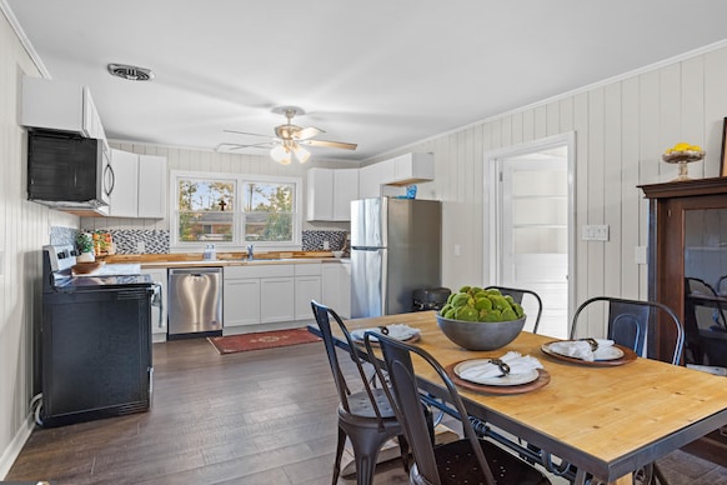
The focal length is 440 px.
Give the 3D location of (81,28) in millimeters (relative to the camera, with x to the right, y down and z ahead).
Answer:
(-1601, -1220, 2559)

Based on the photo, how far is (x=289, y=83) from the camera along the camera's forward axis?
3346 millimetres

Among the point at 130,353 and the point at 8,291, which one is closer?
the point at 8,291

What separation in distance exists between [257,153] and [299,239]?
4.46 ft

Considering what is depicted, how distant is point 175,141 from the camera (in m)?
5.46

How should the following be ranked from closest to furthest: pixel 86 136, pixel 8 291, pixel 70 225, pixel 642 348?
pixel 642 348 → pixel 8 291 → pixel 86 136 → pixel 70 225

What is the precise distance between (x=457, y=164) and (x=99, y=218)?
4.25 m

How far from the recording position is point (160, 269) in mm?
5046

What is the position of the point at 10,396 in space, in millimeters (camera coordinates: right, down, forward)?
(-1933, 846, 2487)

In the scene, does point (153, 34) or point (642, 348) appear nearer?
point (642, 348)

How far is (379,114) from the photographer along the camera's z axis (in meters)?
4.16

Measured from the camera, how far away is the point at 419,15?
7.68ft

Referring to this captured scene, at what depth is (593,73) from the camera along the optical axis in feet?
9.97

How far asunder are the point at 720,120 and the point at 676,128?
0.77 ft

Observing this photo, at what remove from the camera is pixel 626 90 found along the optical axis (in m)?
3.05

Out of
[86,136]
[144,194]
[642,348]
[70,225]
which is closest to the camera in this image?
[642,348]

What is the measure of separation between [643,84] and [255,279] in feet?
14.4

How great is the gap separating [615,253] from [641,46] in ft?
4.48

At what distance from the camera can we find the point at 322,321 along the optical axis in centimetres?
198

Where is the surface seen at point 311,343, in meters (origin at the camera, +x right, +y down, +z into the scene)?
(-0.58, 1.13, 5.00)

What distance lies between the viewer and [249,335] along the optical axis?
5.39m

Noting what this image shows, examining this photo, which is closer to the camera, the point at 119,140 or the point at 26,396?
the point at 26,396

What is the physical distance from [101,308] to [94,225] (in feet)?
9.28
